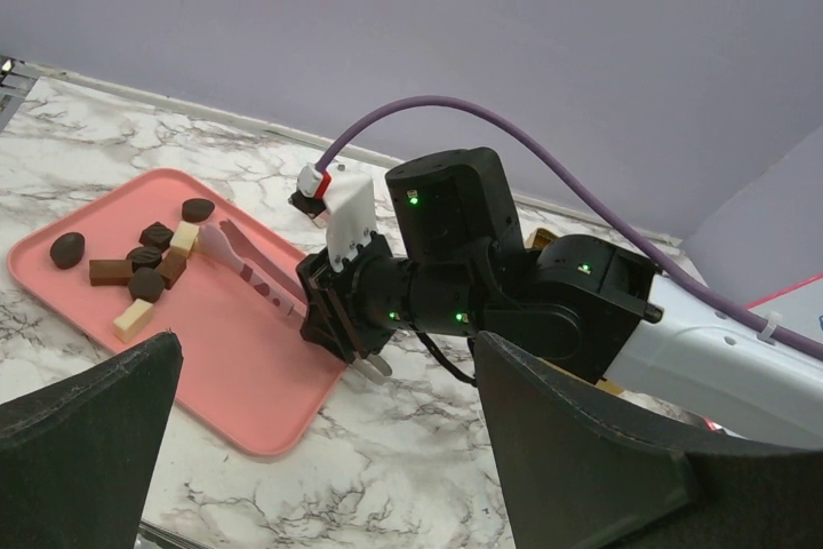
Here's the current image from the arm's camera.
Assuming x increases rightward, does the pink tray at pixel [258, 376] have a smaller x-coordinate than the image's centre pixel?

yes

Gripper's trailing side when heading for the chocolate at pixel [68, 248], camera view: right or left?

right

